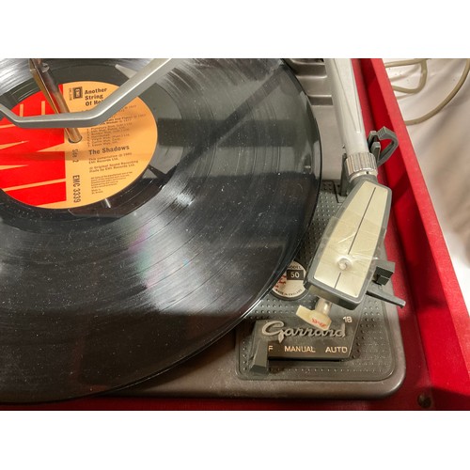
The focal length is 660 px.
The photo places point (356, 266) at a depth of 33 cm.
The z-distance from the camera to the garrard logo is 38 cm.
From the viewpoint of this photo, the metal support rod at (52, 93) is 42 cm away.
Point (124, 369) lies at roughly 36 cm from the camera.
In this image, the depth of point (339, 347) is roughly 38 cm.
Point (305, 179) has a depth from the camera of 41 cm.
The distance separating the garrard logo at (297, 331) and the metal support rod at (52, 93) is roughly 21 cm.
